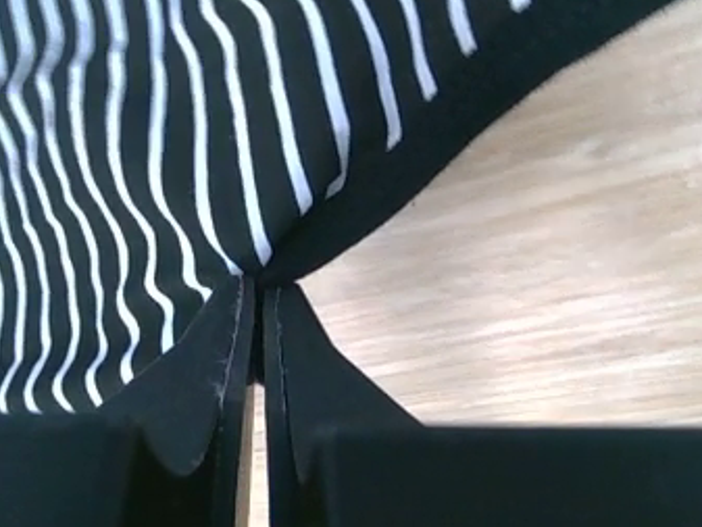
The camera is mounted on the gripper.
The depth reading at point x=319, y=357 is 10.1 centimeters.
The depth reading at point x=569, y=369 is 19.4 centimeters.
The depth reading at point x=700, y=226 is 17.1 centimeters.
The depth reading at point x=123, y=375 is 22.6 centimeters.
